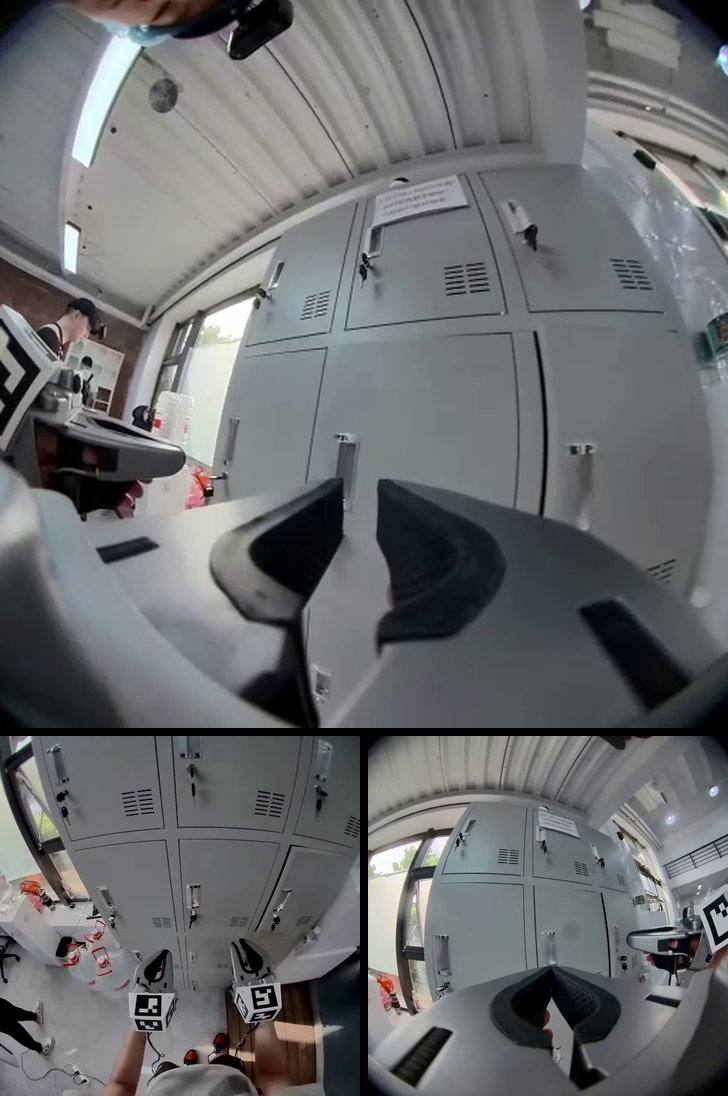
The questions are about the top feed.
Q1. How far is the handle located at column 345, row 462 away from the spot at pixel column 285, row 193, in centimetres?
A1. 193.4 centimetres

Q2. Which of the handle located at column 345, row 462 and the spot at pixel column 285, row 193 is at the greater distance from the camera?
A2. the spot at pixel column 285, row 193

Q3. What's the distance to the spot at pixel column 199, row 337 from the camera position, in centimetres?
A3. 240.1 centimetres

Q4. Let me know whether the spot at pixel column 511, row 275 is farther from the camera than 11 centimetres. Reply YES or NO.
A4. YES

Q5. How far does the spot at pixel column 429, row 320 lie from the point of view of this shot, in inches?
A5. 12.1 inches

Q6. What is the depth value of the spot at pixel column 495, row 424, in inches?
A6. 8.8 inches

